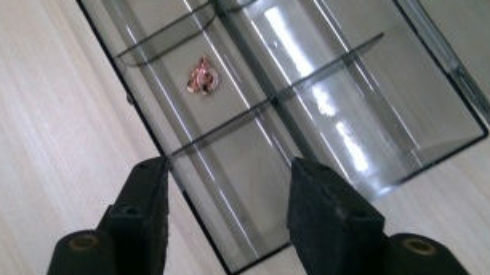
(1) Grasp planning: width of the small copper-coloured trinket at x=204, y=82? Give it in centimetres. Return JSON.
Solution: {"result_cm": 1.7}
